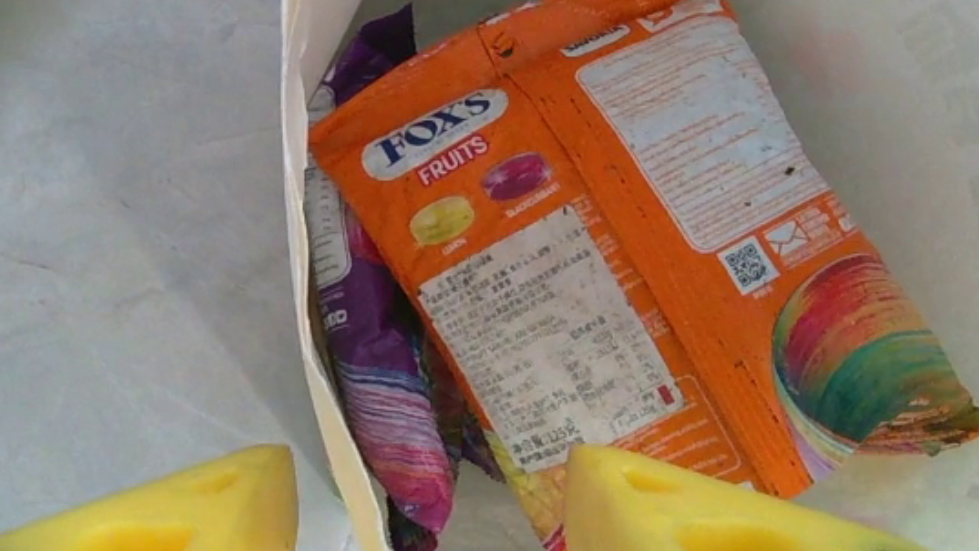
> Left of the end effector or right of it, where's the orange packet at (x=584, y=183)?
Right
> What's the approach distance from the fingertips to the orange packet at (x=584, y=183)? Say it as you would aloud.
Four inches
